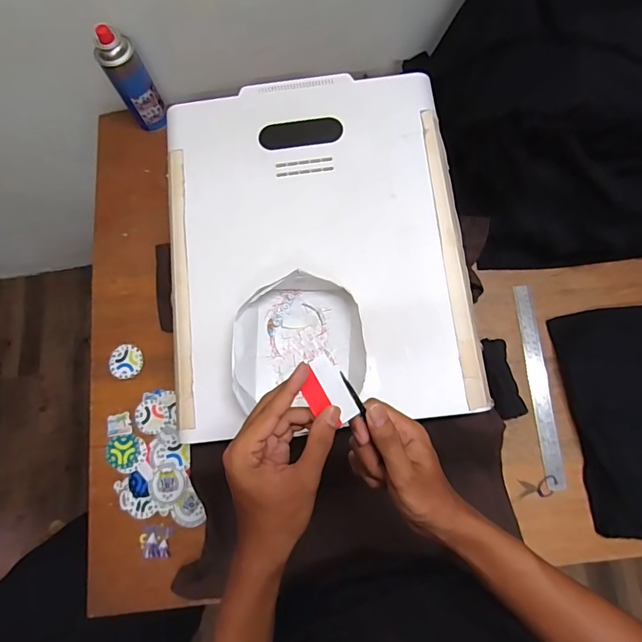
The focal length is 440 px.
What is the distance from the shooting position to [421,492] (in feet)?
1.20

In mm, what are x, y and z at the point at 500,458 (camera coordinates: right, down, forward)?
(270, 208, 660)

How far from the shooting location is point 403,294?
1.905ft

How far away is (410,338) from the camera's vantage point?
57.0 centimetres

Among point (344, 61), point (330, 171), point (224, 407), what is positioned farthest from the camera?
point (344, 61)

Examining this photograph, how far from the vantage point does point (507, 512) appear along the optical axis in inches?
25.97

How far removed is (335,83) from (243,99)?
14.2cm

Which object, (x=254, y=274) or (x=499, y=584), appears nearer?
(x=499, y=584)

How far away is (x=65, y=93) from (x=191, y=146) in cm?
169.5

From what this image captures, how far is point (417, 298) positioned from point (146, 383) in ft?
1.55

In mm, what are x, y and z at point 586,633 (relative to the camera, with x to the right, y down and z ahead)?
(211, 248, 348)

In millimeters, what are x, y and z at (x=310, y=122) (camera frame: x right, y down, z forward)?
(-16, -292, 646)

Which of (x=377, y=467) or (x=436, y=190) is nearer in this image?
(x=377, y=467)

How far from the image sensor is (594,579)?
1.28 meters

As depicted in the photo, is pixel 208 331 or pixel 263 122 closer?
pixel 208 331

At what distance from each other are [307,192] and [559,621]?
0.55 metres

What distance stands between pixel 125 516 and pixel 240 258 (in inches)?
17.61

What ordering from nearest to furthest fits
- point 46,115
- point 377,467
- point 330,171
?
point 377,467 → point 330,171 → point 46,115

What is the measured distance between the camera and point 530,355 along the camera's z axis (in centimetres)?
71.6

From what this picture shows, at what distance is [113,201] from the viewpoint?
823mm

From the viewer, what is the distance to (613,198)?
60.4 cm

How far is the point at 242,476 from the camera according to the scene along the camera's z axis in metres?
0.34

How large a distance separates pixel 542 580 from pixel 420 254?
384 millimetres
